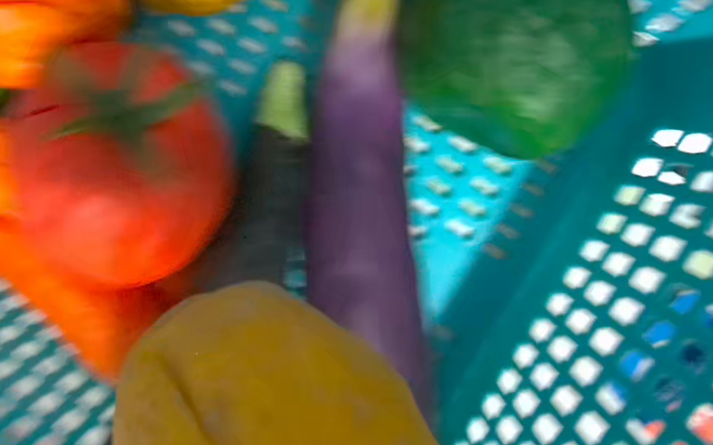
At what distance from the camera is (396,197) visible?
0.187 m

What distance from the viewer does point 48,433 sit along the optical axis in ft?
0.610

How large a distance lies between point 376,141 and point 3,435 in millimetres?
156

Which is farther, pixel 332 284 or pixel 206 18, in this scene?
pixel 206 18

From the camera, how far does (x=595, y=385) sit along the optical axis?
0.591 ft

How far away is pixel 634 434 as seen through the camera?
161mm

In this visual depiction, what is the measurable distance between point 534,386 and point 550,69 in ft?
0.334

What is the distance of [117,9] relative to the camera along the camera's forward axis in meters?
0.181

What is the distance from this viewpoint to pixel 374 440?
3.16 inches

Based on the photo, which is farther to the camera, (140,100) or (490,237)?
(490,237)

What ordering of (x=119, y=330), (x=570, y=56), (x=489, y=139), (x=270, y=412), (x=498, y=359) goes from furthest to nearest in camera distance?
(x=498, y=359), (x=119, y=330), (x=489, y=139), (x=570, y=56), (x=270, y=412)

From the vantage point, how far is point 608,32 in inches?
6.12

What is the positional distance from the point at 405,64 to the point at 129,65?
0.292ft

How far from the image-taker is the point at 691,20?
176mm

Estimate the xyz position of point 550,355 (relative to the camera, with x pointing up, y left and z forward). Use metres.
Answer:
(-0.041, -0.064, 0.201)

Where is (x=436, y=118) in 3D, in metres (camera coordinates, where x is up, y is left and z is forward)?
(0.033, -0.025, 0.188)

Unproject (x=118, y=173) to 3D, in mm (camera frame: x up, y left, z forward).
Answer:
(13, 68, 150)

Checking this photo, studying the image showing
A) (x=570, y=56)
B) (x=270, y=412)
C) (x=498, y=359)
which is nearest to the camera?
(x=270, y=412)

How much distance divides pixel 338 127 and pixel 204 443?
125mm

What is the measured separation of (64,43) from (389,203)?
11.8cm

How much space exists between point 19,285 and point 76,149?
0.094 m

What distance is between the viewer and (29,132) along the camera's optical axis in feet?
0.509

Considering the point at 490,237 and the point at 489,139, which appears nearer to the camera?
the point at 489,139
